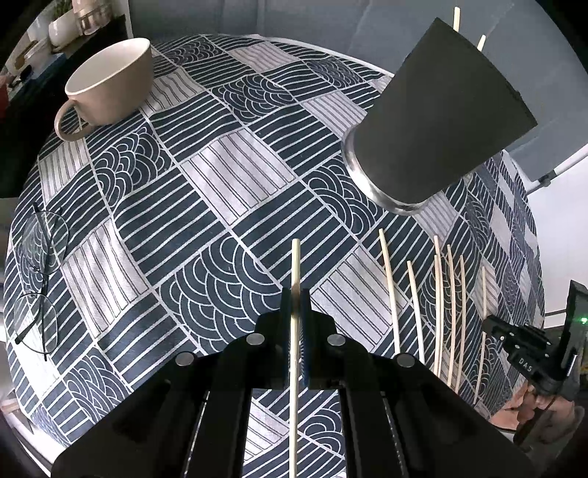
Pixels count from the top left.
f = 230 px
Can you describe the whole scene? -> A table is covered with a navy cloth printed with white stripes and scalloped arcs, and a black gripper reaches in from the bottom holding a thin pale stick upright. Several similar sticks lie on the right below a tilted dark cylindrical container, which has a couple more sticks poking out of its far end. A beige mug sits at the upper left, a pair of glasses rests on the left, and part of another black device with a hand near it shows at the right edge.
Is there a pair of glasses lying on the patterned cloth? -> Yes, a pair of glasses with thin frames lies on the cloth at the left.
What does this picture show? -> A black gripper holds a thin pale stick above a table with a navy and white patterned cloth, where more sticks, a dark tipped container, a mug and a pair of glasses can be seen.
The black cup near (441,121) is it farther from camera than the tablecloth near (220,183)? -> No
